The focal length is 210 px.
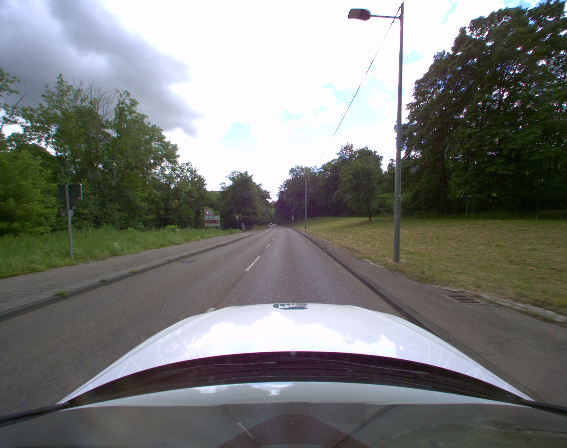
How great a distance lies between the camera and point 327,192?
66.4m

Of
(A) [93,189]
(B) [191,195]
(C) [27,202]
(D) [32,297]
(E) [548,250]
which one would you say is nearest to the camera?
(D) [32,297]

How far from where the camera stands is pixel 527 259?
5955 millimetres

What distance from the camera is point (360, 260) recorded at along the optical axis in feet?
25.9

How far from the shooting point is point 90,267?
6.95 meters

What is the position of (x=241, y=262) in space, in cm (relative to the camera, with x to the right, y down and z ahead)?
(-181, 154, 828)

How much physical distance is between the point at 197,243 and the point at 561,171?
93.4 feet

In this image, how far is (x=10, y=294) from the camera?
437 cm

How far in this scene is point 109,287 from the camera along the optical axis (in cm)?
530

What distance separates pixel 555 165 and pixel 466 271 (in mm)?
23392

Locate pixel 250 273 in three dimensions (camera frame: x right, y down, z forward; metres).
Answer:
(-1.14, 1.53, 6.51)

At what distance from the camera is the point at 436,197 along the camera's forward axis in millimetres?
29657

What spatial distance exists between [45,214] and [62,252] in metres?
15.0

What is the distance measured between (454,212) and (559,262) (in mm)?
23625

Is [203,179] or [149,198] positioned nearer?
[149,198]

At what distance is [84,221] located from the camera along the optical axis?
2370cm

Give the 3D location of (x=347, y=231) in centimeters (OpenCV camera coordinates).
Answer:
(585, 84, 2054)

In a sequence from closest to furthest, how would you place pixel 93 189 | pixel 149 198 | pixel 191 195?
pixel 93 189 → pixel 149 198 → pixel 191 195

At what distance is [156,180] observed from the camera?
4042 centimetres

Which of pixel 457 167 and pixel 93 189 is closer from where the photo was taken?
pixel 457 167

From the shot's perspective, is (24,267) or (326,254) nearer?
(24,267)

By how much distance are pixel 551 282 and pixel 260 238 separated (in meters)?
18.3

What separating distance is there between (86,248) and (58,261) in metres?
1.71
